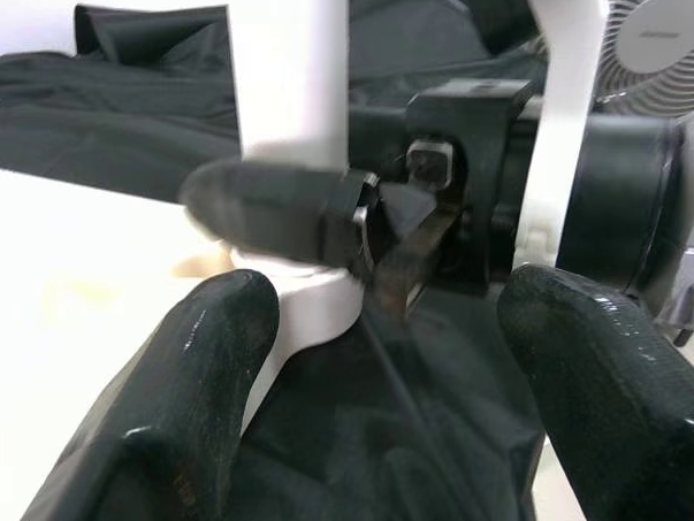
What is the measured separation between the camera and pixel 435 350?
0.669 feet

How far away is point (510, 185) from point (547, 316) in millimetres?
40

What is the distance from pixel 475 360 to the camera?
0.202 metres

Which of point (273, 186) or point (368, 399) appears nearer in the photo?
point (273, 186)

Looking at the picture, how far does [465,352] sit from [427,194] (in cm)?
11.2

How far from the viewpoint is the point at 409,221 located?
0.111 m

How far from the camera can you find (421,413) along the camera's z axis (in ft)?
0.587

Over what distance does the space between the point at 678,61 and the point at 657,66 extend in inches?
0.57

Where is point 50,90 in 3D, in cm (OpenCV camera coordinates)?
(-26.5, -15.2, 41.9)

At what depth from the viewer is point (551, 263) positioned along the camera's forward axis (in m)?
0.103

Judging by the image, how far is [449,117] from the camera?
0.115 metres

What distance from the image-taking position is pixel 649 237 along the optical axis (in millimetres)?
99

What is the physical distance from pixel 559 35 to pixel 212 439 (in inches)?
3.67

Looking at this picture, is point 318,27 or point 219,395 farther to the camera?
point 318,27

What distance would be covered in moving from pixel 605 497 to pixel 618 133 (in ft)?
0.246

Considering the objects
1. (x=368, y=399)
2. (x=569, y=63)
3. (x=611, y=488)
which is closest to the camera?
(x=611, y=488)

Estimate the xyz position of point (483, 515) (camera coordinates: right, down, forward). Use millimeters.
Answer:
(44, 83, 151)

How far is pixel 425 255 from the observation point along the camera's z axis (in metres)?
0.110

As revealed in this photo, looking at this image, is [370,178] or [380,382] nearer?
[370,178]

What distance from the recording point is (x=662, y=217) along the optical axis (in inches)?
3.83

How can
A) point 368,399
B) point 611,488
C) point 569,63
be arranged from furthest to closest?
point 368,399 → point 569,63 → point 611,488

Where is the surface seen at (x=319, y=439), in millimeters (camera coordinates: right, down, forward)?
(-10, 64, 166)

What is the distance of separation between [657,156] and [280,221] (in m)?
0.082
